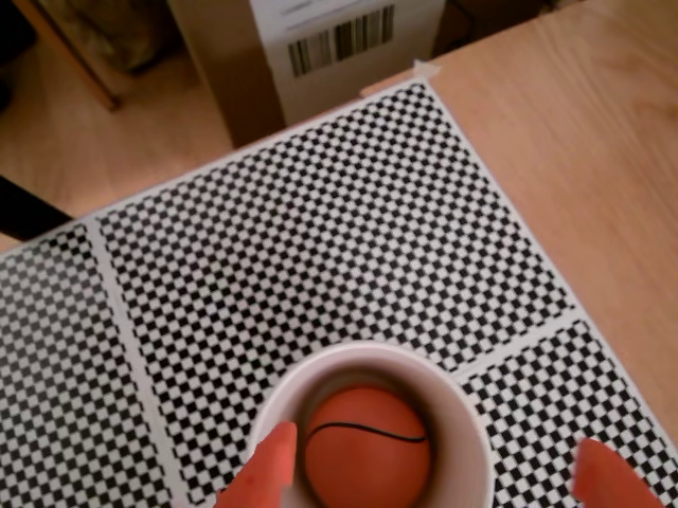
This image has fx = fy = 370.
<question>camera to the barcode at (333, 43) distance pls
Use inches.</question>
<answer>Roughly 15.5 in.</answer>
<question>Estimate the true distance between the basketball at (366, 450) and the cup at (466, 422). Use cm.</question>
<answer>Somewhere around 4.7 cm.</answer>
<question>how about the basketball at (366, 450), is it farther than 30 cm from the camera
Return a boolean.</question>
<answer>False</answer>
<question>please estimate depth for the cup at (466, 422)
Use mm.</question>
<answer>The depth is 142 mm.</answer>
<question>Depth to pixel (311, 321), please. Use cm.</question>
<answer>I'd say 24.5 cm.</answer>
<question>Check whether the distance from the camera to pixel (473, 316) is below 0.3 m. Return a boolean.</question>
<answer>True</answer>
